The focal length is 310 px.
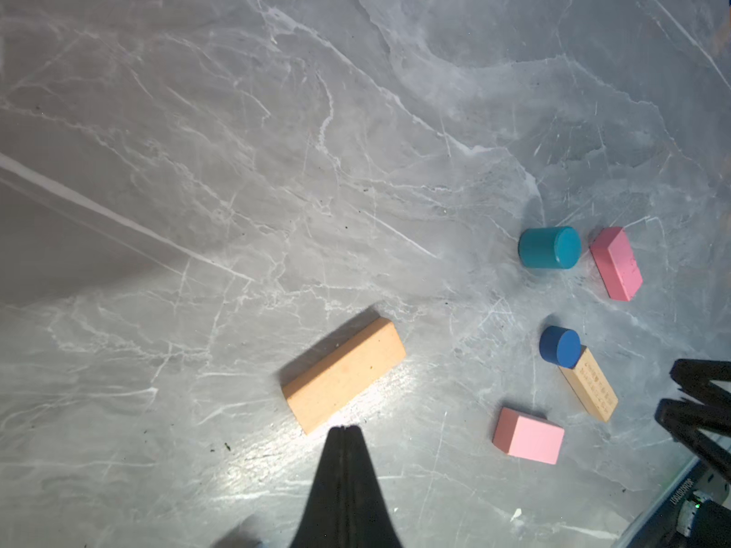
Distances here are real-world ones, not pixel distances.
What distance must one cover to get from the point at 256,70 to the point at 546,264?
0.234 m

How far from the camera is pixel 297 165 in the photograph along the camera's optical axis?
0.572ft

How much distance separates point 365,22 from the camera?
18.7cm

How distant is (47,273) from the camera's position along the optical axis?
0.421 feet

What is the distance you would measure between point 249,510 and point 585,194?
1.145ft

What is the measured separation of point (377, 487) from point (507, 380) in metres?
0.225

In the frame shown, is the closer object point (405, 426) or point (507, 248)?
point (405, 426)

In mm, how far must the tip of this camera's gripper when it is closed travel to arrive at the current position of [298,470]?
116

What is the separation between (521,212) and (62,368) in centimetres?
30.4

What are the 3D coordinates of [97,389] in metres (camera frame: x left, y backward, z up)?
(0.129, -0.139, -0.052)

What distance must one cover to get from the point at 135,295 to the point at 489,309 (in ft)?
0.768

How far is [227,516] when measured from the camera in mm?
170

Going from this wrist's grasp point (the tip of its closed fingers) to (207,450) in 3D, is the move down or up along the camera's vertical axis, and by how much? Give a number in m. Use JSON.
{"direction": "down", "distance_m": 0.040}

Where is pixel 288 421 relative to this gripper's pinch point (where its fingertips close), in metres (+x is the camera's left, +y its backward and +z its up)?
(0.039, -0.087, -0.033)

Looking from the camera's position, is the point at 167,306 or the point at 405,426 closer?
the point at 167,306

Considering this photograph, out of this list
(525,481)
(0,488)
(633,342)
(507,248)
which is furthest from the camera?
(633,342)

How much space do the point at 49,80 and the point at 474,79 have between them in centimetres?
24.6

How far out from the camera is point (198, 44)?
0.149m

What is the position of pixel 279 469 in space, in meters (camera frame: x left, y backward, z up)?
(0.052, -0.181, -0.108)

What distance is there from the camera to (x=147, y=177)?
0.469 ft

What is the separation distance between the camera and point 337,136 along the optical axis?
0.604 feet

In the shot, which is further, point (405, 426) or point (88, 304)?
point (405, 426)

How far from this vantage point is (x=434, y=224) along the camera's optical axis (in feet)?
0.718

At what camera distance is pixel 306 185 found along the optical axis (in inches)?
6.99

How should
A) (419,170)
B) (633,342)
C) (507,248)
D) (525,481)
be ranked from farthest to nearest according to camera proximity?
(633,342) > (525,481) > (507,248) > (419,170)

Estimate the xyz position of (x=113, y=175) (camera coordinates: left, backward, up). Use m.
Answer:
(0.119, -0.137, 0.044)

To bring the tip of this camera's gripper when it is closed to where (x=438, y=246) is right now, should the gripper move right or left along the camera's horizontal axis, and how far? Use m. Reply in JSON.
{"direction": "right", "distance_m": 0.058}
